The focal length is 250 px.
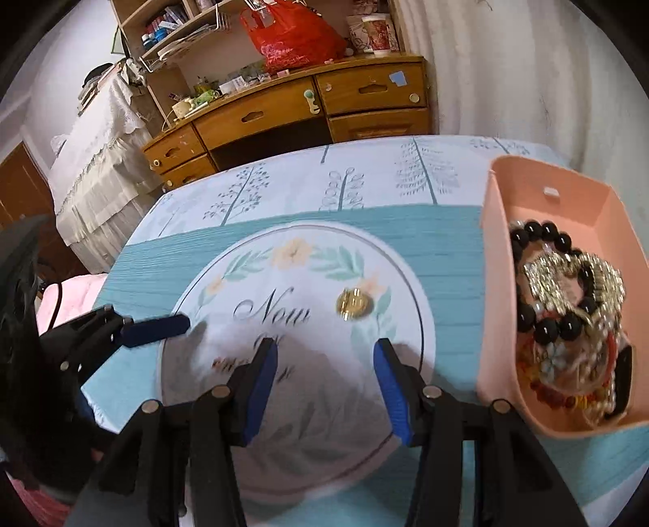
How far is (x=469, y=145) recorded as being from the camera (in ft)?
0.73

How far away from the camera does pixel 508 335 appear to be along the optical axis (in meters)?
0.07

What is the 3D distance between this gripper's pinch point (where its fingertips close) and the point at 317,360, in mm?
11

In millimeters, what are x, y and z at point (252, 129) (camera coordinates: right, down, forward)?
(-258, -529, 734)

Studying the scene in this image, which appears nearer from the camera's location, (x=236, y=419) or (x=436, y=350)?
(x=236, y=419)

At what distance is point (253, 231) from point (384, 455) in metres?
0.20

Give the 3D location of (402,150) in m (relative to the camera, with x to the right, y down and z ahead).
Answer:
(0.086, -0.144, 0.242)

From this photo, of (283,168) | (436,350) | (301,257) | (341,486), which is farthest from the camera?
(283,168)

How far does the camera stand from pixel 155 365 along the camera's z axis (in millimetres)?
160

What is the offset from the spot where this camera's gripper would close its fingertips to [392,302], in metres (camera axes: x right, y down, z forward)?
(0.038, -0.023, 0.013)

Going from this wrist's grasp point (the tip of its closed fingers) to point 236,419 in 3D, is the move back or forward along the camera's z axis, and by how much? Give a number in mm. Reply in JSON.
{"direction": "back", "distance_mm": 63}

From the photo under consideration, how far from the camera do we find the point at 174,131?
72.4cm

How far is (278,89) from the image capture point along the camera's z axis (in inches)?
24.14

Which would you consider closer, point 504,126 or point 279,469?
point 279,469

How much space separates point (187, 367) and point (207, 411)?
0.365 ft

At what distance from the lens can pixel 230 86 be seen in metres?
0.77

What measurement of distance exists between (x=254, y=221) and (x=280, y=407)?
0.560 feet

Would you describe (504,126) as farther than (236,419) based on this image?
Yes

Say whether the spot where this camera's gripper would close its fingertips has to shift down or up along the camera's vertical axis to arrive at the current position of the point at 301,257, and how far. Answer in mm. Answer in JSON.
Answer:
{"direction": "up", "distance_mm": 53}

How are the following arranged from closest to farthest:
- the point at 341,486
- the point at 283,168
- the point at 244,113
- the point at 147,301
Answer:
the point at 341,486 → the point at 147,301 → the point at 283,168 → the point at 244,113

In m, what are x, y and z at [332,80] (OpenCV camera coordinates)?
(0.020, -0.604, 0.575)

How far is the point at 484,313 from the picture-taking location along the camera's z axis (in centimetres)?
12.1

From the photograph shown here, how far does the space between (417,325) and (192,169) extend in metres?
1.09

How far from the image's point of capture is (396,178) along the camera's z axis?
0.21 meters

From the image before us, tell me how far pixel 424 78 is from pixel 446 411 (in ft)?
2.73

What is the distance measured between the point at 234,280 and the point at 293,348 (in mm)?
81

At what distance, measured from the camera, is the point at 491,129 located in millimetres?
355
